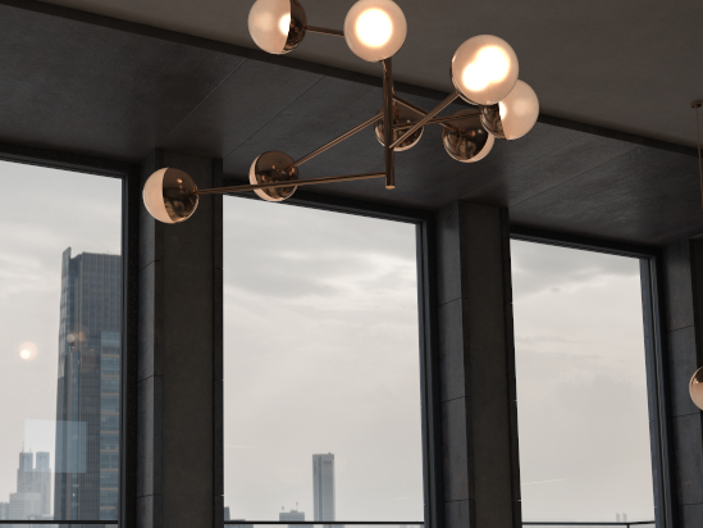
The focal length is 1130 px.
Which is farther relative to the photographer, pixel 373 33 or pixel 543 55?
pixel 543 55

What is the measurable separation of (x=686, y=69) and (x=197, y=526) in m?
3.21

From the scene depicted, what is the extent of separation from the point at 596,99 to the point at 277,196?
203 centimetres

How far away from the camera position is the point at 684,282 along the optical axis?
7798mm

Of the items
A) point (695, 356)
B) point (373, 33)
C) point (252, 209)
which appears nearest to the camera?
point (373, 33)

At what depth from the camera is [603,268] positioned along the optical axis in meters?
7.78

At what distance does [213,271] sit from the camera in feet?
19.7

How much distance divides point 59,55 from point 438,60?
1.65m

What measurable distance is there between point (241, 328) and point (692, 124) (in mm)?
2627

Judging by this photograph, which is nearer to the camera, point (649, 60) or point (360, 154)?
point (649, 60)

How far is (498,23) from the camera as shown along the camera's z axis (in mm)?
4874

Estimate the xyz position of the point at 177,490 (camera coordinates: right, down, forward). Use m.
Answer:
(-0.88, 1.14, 5.61)

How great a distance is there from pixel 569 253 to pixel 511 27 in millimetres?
3000

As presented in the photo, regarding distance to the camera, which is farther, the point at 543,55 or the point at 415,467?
the point at 415,467

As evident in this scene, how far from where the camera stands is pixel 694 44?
510 cm

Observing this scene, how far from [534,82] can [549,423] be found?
2.62 meters

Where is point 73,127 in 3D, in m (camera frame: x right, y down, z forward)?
(-1.38, -0.67, 5.71)

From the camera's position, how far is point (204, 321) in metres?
5.92

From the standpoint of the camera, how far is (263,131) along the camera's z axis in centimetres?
581

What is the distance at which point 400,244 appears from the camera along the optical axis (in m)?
6.98

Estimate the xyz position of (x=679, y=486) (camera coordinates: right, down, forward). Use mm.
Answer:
(2225, 1504, 7569)

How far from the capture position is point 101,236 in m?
6.04

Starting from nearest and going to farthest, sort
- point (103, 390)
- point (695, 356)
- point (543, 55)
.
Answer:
point (543, 55)
point (103, 390)
point (695, 356)
